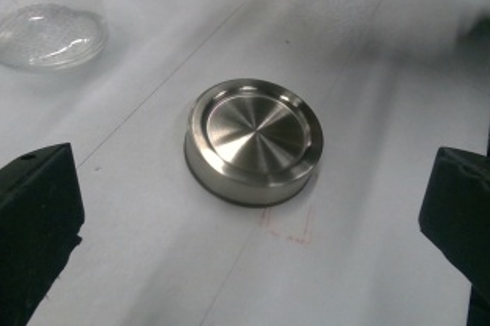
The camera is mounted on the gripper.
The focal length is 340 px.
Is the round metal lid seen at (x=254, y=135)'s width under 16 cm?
yep

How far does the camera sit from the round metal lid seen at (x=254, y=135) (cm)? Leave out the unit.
17.5

